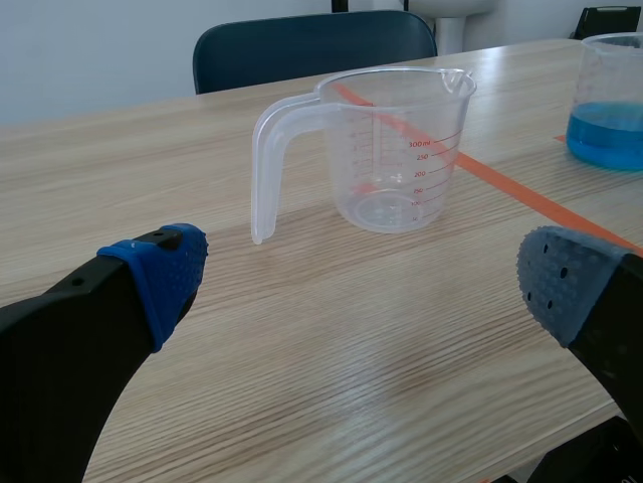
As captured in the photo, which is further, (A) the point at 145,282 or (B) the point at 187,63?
(B) the point at 187,63

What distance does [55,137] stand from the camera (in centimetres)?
47.5

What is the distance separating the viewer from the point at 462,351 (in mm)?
182

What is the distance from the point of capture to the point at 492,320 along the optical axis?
7.75 inches

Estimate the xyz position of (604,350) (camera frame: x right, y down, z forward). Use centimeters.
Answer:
(5.9, 2.2, 8.2)

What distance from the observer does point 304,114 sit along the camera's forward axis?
8.09 inches

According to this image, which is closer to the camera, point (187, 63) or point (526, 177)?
point (526, 177)

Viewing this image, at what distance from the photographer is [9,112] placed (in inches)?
33.58

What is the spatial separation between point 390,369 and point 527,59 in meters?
0.679

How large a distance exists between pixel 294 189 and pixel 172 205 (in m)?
0.098

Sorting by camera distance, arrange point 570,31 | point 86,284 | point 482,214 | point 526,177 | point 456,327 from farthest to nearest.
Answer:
point 570,31, point 526,177, point 482,214, point 456,327, point 86,284

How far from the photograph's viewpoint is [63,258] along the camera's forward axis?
263mm

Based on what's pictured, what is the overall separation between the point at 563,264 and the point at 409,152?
0.448 feet

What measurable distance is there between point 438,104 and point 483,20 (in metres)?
2.572

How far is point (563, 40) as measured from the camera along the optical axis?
2.546 ft

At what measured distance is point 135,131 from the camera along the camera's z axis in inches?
18.55

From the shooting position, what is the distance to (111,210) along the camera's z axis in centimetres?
31.3

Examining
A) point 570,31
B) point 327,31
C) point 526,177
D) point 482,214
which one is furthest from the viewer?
point 570,31

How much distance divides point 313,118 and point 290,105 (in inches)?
0.69

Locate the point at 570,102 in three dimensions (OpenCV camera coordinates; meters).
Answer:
(0.291, -0.174, 0.465)

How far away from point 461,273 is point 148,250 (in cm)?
18.4

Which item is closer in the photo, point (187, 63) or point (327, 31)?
point (327, 31)

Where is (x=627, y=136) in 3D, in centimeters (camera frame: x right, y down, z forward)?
(22.7, -8.4, 29.4)
